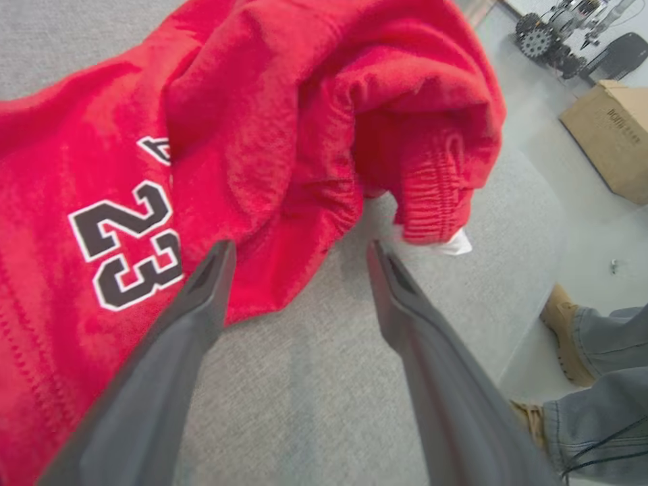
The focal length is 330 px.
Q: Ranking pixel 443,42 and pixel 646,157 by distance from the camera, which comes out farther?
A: Pixel 646,157.
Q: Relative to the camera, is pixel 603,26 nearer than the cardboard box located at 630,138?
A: Nope.
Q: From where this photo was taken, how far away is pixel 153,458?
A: Around 0.06 m.
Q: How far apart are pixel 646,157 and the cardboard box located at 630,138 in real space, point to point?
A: Around 0.12 m.
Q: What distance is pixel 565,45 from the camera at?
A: Around 2.38 m.
